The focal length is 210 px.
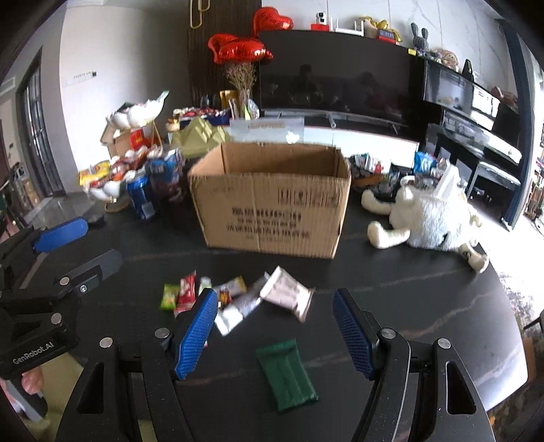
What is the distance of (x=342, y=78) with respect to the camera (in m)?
1.215

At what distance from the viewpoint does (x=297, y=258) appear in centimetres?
35.7

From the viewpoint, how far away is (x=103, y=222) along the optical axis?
0.457 metres

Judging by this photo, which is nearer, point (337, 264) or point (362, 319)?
point (362, 319)

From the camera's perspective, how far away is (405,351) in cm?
5.8

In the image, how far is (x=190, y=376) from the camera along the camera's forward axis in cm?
20.5

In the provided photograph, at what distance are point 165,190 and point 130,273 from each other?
236mm

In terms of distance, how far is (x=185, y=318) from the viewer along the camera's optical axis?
84 mm

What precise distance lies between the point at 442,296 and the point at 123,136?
107.46 inches

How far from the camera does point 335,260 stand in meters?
0.351

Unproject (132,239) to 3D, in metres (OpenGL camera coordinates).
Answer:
(-0.329, -0.012, -0.401)

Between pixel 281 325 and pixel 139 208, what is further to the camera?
pixel 139 208

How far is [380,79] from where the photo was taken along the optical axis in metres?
1.144

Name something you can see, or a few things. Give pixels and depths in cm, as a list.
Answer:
- dark green packet [287,377]: 20.0 cm
- grey-white packet [287,292]: 27.3 cm
- white plush toy [428,221]: 32.0 cm
- box [272,201]: 28.7 cm

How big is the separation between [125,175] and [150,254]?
0.223 meters

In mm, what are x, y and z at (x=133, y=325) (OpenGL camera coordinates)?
(-223, -144, -251)

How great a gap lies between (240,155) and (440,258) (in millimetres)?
471

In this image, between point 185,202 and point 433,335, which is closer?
point 433,335
